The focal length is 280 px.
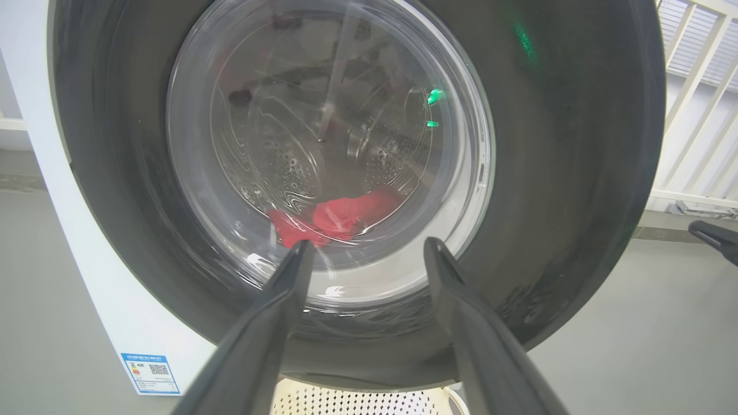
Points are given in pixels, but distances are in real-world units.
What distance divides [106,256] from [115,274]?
0.027m

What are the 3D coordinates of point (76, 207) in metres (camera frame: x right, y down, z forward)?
(-0.319, 0.004, 0.290)

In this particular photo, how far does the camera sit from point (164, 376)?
0.427 m

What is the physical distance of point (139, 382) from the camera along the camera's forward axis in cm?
43.1

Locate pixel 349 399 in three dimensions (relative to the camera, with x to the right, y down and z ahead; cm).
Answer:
(-3.3, 32.5, 45.8)

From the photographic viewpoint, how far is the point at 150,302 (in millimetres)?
357

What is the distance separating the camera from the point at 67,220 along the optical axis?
0.296m

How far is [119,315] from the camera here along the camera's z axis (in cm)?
36.4

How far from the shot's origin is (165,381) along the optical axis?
1.424ft

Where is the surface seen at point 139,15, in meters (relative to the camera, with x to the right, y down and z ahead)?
(-0.178, -0.146, 0.205)

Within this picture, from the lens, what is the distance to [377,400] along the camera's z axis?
18.34 inches

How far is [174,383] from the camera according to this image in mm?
438

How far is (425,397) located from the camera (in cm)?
44.6
